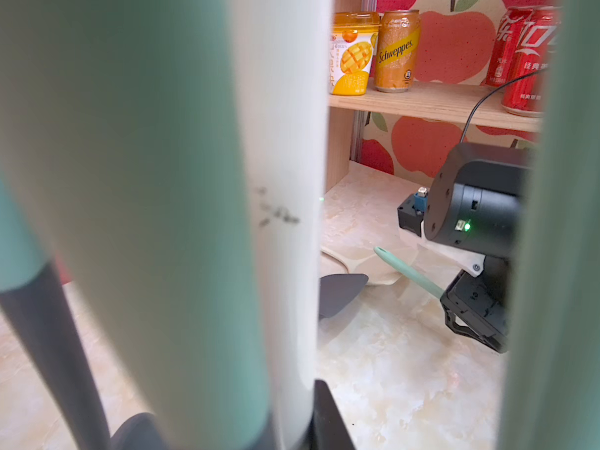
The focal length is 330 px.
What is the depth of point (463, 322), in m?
0.293
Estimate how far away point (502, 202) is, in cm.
20.2
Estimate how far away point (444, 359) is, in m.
0.380
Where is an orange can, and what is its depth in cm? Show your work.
Location: (398, 42)
Endpoints: (377, 48), (416, 53)
Apparent span = √((416 − 377)² + (53 − 48)²) = 39 px
Actual span ≈ 6.1 cm
Distance from the camera = focal length × actual span / apparent span = 330 × 6.1 / 39 = 51.6 cm
